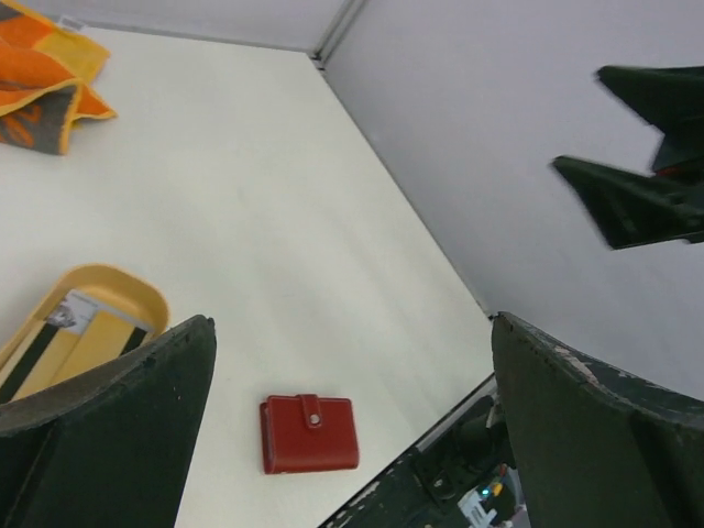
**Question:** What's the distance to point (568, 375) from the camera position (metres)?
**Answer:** Around 0.094 metres

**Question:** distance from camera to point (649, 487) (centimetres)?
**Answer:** Around 6.8 centimetres

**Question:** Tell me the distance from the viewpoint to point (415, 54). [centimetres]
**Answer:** Around 87.1 centimetres

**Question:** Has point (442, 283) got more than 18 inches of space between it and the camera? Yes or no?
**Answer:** Yes

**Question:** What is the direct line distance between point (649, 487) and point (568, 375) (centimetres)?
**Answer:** Around 2.8 centimetres

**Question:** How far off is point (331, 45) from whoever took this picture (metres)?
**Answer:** Around 0.984 metres

